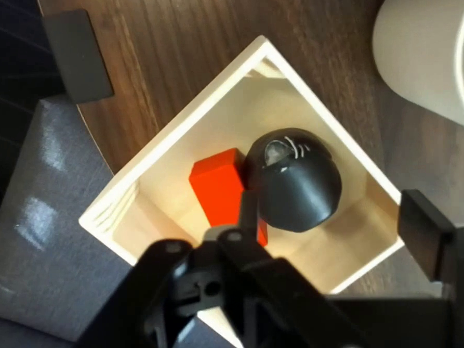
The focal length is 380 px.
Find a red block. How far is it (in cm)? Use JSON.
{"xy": [218, 183], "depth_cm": 22.9}
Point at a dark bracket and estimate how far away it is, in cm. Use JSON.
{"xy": [77, 56], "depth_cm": 22.3}
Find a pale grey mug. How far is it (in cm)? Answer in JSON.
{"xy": [420, 61], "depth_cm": 16.3}
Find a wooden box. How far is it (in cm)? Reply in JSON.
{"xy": [180, 127], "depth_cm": 17.9}
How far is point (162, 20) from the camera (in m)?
0.220
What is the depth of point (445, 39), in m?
0.140
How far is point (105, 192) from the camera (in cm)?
20.4
